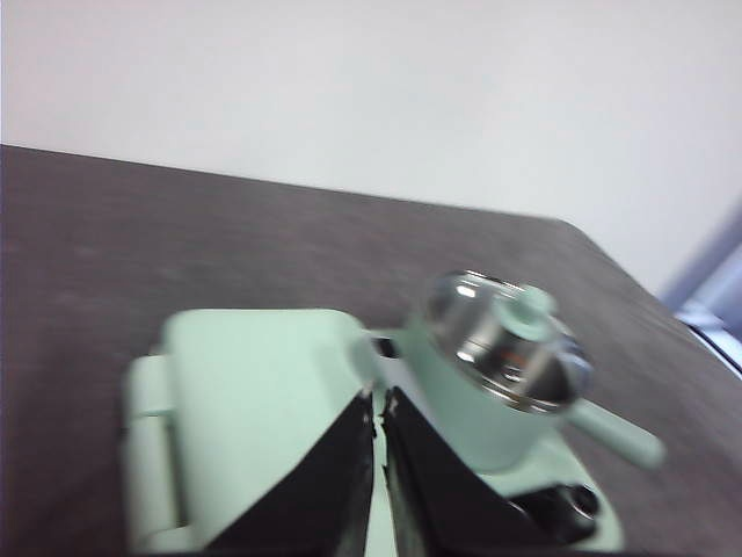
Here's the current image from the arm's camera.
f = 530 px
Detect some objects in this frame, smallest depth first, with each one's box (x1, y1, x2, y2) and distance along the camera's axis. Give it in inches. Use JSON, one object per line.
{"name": "mint green toy stove", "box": [122, 309, 623, 557], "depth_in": 13.8}
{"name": "mint green toy pot", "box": [402, 272, 664, 472], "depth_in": 17.4}

